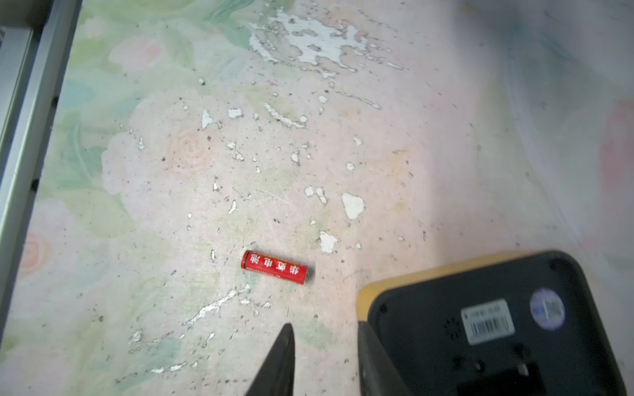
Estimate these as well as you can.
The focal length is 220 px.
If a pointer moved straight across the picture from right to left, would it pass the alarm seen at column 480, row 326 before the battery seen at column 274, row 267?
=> Yes
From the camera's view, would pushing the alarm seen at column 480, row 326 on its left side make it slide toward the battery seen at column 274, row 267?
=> No
